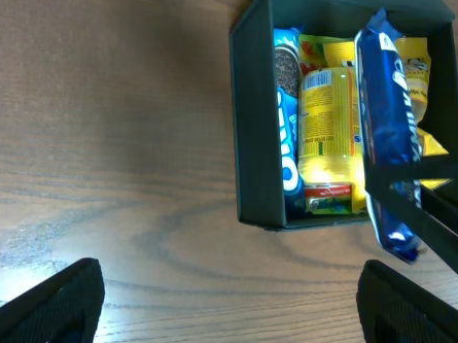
What's the sideways correction so the jaws line up with the blue packet @ (285, 35)? A rough figure will do. Use a full sentence. -> The side-to-side move that centers the gripper on the blue packet @ (285, 35) is 5 centimeters to the right.
